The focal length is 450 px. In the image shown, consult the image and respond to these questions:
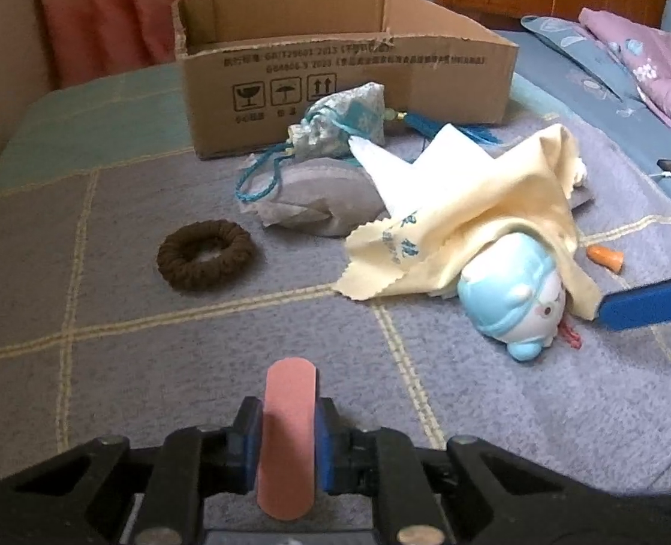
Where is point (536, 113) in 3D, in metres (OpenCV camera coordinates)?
(0.197, -0.154, 0.382)

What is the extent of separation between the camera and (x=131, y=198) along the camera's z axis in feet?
0.847

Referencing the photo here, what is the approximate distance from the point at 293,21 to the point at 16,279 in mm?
409

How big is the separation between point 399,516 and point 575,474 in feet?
0.427

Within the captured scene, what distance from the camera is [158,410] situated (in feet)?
0.532

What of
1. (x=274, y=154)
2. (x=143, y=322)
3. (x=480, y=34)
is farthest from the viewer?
(x=480, y=34)

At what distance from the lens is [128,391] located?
0.167 m

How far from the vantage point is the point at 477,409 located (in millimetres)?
172

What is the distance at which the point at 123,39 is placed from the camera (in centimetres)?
58.7

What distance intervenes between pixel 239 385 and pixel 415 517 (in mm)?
122

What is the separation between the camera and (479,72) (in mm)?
306

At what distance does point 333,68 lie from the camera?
271 mm

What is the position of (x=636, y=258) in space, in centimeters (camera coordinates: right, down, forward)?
(20.0, -1.3, 24.7)

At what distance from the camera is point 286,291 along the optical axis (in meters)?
0.211

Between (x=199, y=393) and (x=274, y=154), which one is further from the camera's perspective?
(x=274, y=154)

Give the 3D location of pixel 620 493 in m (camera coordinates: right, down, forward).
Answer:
(0.123, 0.089, 0.143)

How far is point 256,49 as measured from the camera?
0.243 meters

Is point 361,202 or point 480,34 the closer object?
point 361,202

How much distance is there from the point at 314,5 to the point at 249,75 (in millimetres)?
274

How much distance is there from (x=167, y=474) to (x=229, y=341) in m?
0.116

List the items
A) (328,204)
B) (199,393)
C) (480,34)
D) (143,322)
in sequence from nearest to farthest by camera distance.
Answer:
(199,393) < (143,322) < (328,204) < (480,34)

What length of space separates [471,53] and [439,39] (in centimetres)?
3.1

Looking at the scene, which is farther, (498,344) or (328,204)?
(328,204)
